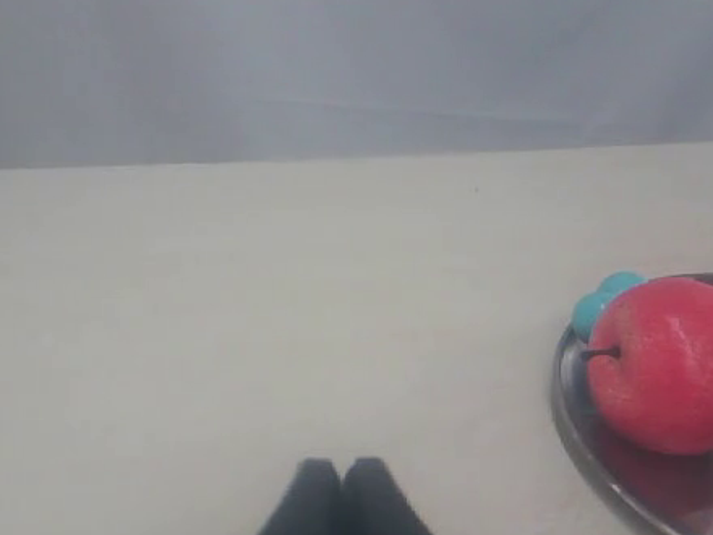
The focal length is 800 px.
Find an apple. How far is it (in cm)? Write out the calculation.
Location: (683, 359)
Opposite edges: (654, 450), (709, 286)
Span in the image = sqrt((709 - 654)^2 + (450 - 286)^2) = 173 px
Actual span: about 7.5 cm
Depth = focal length * actual span / span in the image = 800 * 7.5 / 173 = 34.7 cm
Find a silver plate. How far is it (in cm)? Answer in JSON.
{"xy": [683, 493], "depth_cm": 34.8}
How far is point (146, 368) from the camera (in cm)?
43.2
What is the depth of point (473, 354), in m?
0.443
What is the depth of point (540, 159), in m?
0.691
